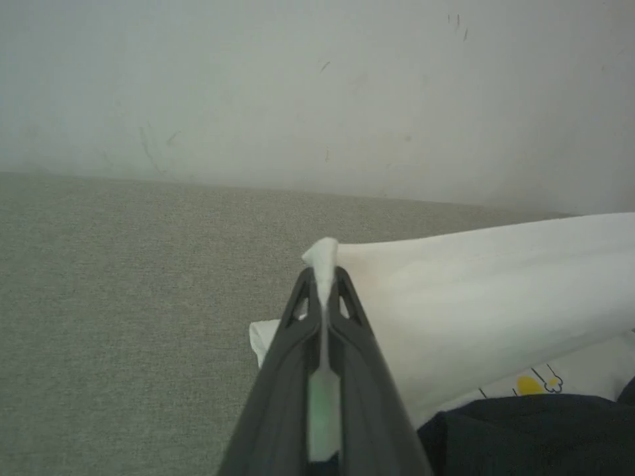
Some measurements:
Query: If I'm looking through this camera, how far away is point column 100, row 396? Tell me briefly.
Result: Maybe 7.8 inches.
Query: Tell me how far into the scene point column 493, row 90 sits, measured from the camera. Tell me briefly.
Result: Roughly 18.6 inches from the viewpoint.
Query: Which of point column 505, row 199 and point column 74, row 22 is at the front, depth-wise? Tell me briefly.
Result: Looks like point column 74, row 22.
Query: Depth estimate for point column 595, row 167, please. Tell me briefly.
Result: Estimated at 24.1 inches.
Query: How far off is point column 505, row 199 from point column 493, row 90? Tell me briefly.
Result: I get 9.9 inches.
